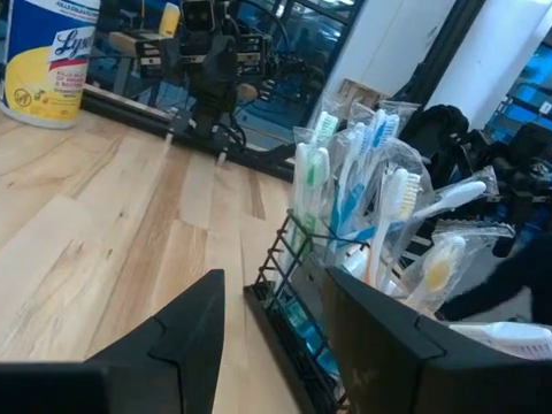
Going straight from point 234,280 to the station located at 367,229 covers 0.171 m.
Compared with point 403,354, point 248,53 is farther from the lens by 0.462 m.
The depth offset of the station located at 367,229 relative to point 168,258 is -0.099 m.
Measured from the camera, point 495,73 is 4.060 m away.
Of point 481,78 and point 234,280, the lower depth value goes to point 234,280.
